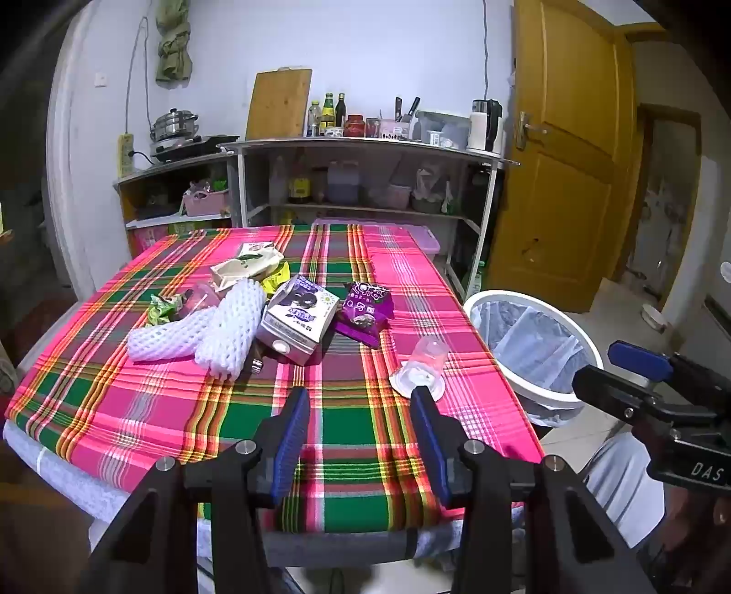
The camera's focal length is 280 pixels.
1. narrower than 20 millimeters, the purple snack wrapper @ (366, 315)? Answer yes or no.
No.
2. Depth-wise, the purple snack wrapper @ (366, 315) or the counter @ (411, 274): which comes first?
The purple snack wrapper.
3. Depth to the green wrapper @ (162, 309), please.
241 millimeters.
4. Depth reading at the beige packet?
322 millimeters.
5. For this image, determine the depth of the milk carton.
228 millimeters.
